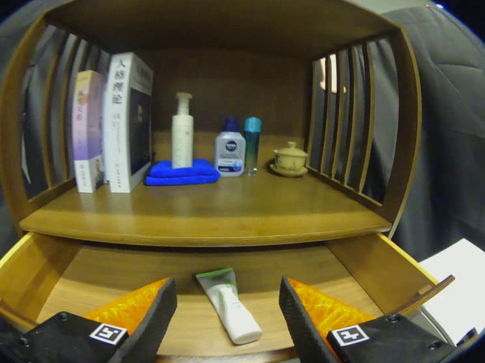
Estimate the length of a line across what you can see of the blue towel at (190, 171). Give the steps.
True size ≈ 12.6 cm
Opposite edges: (149, 173), (217, 170)
Size in the image = √((217 − 149)² + (173 − 170)²) = 68 px
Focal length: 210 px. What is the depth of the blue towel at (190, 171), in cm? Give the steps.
Distance = focal length × true size / size in the image = 210 × 12.6 / 68 = 38.9 cm
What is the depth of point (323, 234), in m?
0.235
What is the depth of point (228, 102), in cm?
49.1
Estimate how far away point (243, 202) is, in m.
0.318
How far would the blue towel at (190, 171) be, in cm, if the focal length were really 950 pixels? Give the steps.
Distance = focal length × true size / size in the image = 950 × 12.6 / 68 = 176.0 cm
